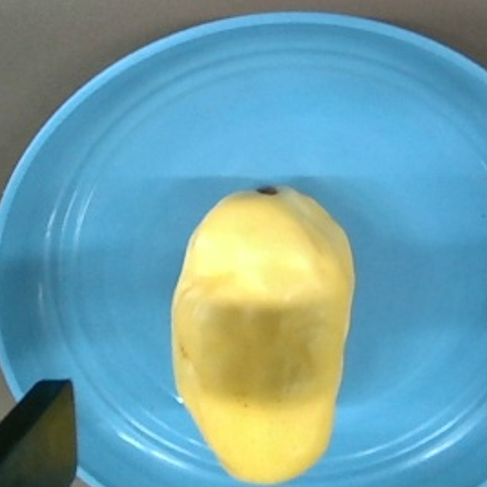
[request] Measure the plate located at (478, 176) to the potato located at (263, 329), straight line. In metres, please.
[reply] 0.089 m
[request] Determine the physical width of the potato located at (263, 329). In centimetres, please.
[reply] 5.0 cm
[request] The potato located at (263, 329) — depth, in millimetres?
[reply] 191 mm
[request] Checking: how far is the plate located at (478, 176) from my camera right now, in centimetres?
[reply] 23.4 cm
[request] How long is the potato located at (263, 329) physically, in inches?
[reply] 3.4 in
